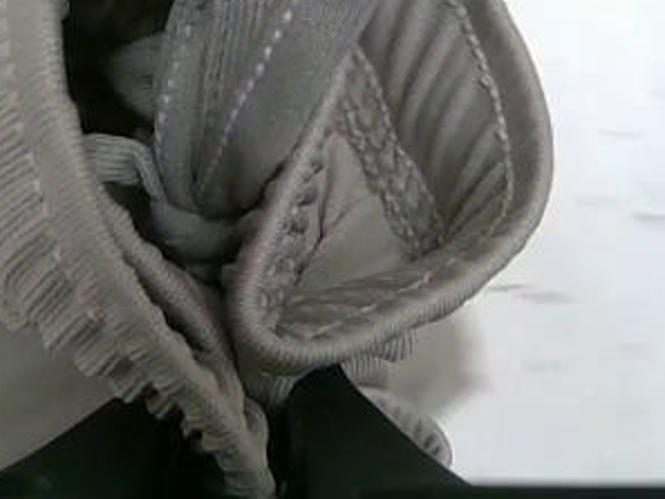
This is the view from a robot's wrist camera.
[request] How far back from the lens is pixel column 654, row 168 in centimeters? No need to be exact.
[reply] approximately 37 cm
[request] How far back from the lens is pixel column 153, row 343 in centimeters? No need to be exact.
[reply] approximately 9 cm
[request] How far back from the lens is pixel column 7, row 106 in centimeters? No need to be exact.
[reply] approximately 9 cm
[request] How far back from the lens is pixel column 310, row 303 in centimeters? No need to be exact.
[reply] approximately 13 cm
[request] How far back from the lens is pixel column 240, row 133 in centimeters? No need to be exact.
[reply] approximately 11 cm
